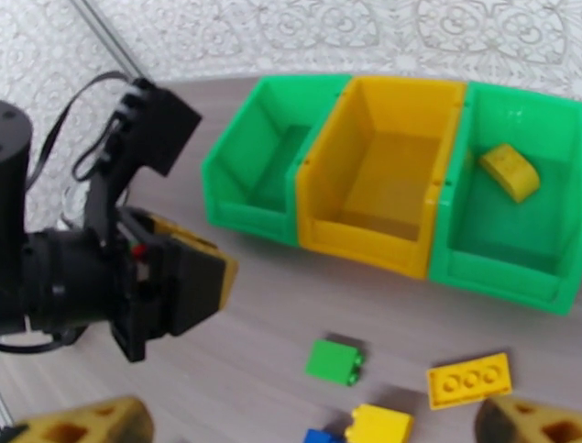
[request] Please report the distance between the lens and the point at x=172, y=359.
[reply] Roughly 15 inches.
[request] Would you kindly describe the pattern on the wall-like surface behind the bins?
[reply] It has an ornate, lacy pattern of grey swirls and floral shapes on a pale background.
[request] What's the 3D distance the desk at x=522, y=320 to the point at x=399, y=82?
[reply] I'd say 10 inches.
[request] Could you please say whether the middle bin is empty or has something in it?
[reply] The middle bin looks empty.
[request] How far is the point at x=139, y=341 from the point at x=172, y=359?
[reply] That's roughly 8 inches.
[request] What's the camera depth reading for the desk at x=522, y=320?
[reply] Roughly 10 inches from the viewpoint.
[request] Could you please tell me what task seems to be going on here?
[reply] A robot seems to be sorting toy bricks into plastic bins.
